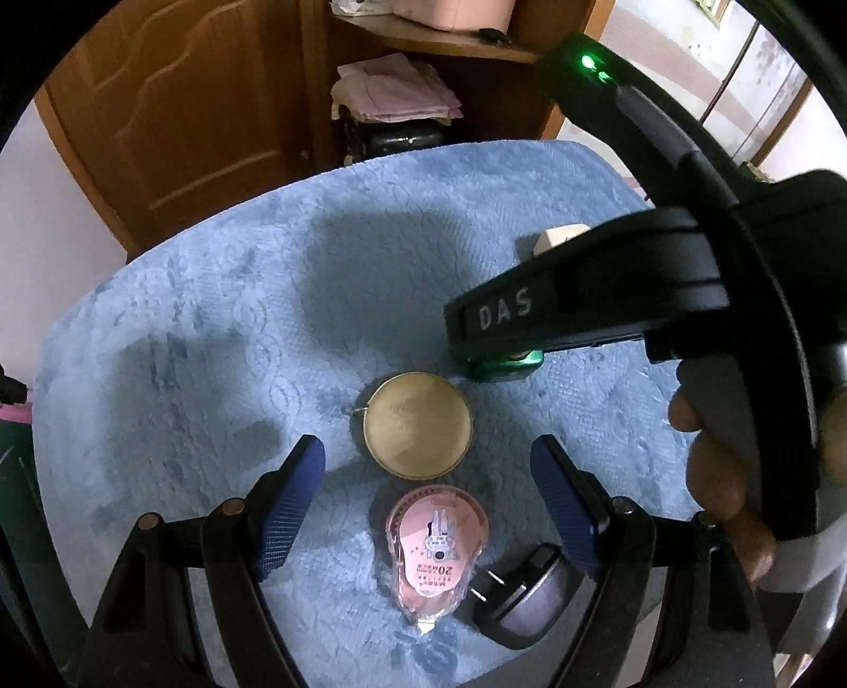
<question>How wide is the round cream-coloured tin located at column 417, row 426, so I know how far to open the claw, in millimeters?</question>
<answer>Approximately 53 millimeters.</answer>
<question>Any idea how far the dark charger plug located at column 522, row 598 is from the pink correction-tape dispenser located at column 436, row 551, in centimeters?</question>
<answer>The distance is about 5.0 centimeters.</answer>
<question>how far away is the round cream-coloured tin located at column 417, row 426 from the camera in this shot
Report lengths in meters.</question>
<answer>Close to 0.151 meters.</answer>
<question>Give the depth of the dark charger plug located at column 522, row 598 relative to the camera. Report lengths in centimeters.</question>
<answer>The camera is 11.7 centimeters from the dark charger plug located at column 522, row 598.</answer>
